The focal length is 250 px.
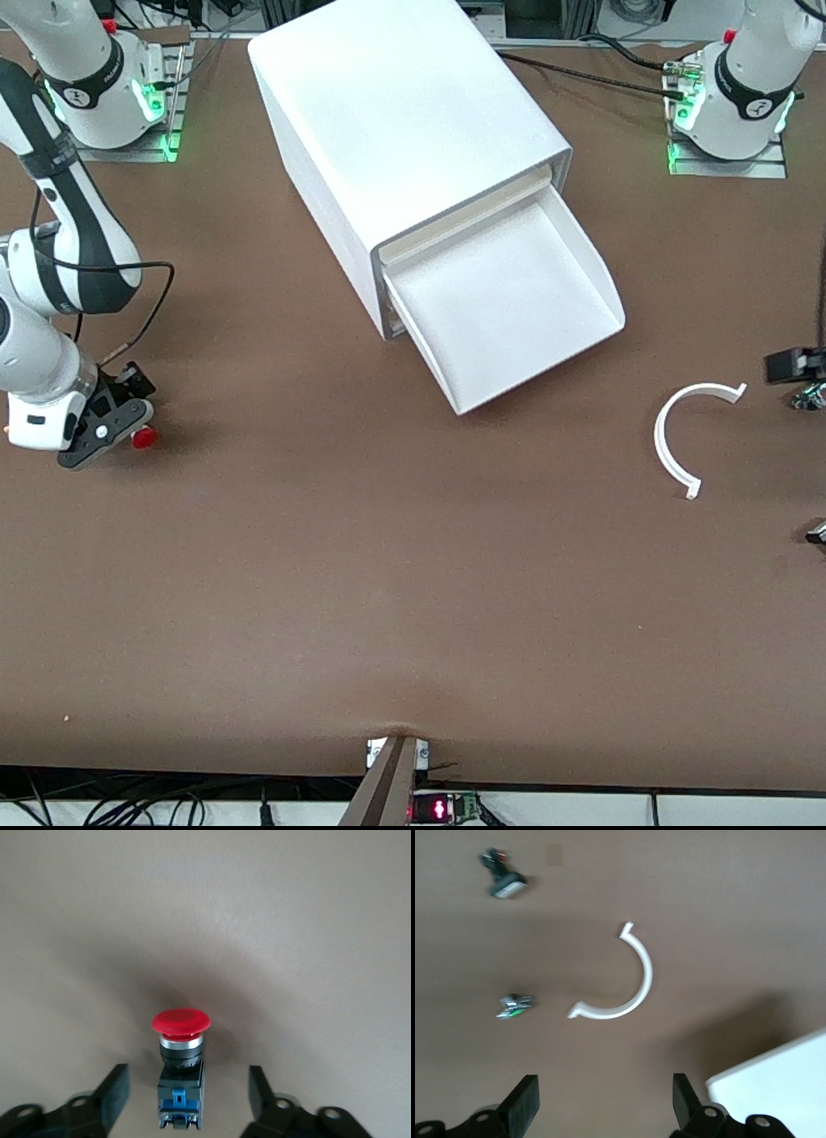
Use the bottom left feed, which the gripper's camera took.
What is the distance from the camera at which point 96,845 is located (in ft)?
0.56

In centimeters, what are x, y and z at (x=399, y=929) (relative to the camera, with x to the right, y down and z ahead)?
(13.4, -3.8, 17.1)

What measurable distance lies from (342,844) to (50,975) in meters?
0.23

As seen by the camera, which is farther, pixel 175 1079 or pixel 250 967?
pixel 250 967

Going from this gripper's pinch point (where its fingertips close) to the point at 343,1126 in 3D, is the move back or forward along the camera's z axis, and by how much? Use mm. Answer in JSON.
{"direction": "back", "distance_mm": 70}

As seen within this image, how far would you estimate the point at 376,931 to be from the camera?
172 millimetres

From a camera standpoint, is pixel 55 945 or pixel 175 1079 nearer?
pixel 175 1079

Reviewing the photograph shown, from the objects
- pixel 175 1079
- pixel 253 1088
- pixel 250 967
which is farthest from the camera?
pixel 250 967

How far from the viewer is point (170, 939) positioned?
0.18m

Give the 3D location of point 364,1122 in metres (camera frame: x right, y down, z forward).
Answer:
(0.124, 0.109, 0.194)

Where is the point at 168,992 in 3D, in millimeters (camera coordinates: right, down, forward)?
(-29, 6, 186)

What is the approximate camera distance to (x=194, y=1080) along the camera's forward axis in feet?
0.52

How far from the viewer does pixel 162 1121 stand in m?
0.17

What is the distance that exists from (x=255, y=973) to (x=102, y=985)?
11.4 centimetres

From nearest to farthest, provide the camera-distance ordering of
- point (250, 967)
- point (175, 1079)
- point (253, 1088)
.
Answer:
point (253, 1088), point (175, 1079), point (250, 967)

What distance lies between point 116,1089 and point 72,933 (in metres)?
0.12

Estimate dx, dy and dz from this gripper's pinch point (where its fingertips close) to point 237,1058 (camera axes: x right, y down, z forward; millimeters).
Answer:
(34, -3, 27)

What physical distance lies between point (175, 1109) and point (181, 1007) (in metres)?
0.07

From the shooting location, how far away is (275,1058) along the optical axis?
19.0 cm

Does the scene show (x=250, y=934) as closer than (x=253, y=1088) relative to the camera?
No

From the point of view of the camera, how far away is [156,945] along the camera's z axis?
7.11 inches

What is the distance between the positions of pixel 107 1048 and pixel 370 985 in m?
0.20

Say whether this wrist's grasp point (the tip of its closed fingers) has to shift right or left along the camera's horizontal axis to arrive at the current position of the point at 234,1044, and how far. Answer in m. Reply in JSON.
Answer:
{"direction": "right", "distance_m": 0.032}

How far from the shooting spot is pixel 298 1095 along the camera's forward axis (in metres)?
0.19

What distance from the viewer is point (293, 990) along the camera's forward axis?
18.1 centimetres

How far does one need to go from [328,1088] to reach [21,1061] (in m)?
0.24

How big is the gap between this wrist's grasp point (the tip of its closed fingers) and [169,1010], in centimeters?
5.0
